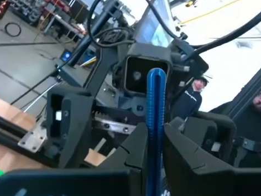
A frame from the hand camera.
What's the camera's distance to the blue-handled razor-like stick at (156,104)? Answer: 9.6 centimetres
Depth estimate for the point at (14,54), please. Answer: 325.0 centimetres
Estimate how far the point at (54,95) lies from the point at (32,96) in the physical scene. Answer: 262.9 centimetres
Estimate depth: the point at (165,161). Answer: 8.9 centimetres
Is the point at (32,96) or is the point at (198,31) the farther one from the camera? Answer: The point at (198,31)
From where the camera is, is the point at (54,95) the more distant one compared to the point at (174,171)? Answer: Yes
